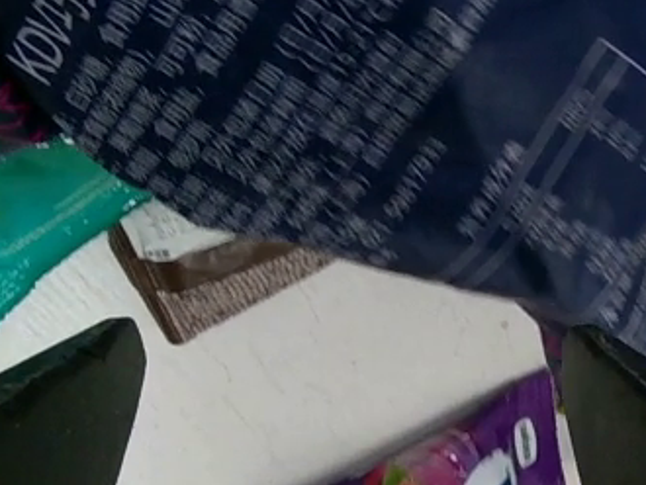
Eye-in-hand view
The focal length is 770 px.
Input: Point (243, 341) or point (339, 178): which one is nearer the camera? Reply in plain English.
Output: Point (339, 178), by the look of it.
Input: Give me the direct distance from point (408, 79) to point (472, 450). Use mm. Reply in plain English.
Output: Close to 214 mm.
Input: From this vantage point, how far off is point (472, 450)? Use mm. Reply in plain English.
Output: Depth: 301 mm.
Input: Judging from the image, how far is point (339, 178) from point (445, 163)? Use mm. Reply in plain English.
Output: They're about 18 mm apart.
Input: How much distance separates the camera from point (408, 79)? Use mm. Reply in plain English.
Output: The camera is 122 mm from point (408, 79).
